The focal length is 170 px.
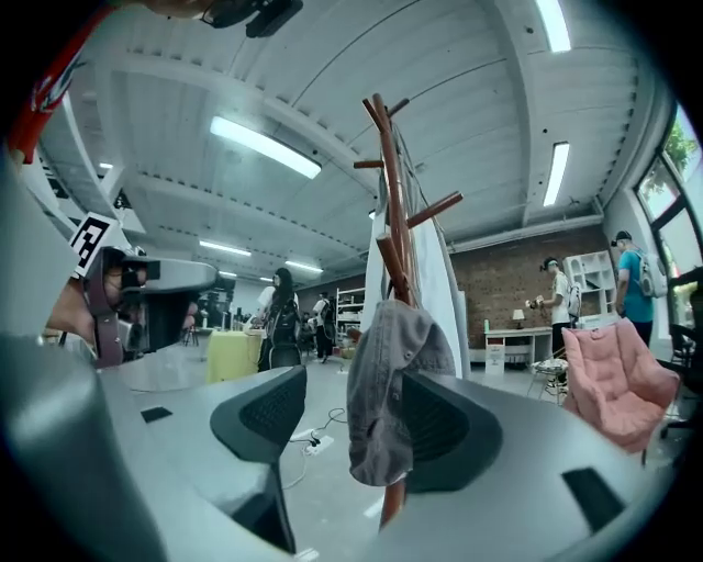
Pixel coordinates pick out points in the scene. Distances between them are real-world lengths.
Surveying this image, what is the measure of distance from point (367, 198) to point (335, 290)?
3.282m

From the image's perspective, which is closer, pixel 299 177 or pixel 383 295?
pixel 383 295

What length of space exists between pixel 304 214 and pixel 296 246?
132.0 cm

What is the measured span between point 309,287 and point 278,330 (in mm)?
4012

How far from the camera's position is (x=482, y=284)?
116.87 inches

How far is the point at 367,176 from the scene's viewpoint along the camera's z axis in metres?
1.826

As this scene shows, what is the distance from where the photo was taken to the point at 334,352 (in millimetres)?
4659

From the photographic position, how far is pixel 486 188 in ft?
6.266

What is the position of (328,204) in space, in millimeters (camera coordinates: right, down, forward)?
(-385, -1302, 2611)

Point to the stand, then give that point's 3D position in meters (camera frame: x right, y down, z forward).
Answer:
(392, 199), at (0.070, -0.143, 0.263)

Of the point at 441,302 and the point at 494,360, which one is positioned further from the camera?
the point at 494,360

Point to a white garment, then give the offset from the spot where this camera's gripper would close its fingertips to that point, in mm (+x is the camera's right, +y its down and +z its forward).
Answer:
(439, 295), offset (164, -29, 169)

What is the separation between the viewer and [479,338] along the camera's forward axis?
2.850 m

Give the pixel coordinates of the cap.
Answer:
(390, 384)

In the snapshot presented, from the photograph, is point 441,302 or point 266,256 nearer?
point 441,302

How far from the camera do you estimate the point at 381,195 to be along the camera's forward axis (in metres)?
0.320

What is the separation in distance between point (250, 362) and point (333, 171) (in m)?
2.560

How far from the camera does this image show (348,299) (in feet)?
16.299

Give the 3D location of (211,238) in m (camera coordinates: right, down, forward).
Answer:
(-3.547, -1.105, 3.381)

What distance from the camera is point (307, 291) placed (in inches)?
217.28
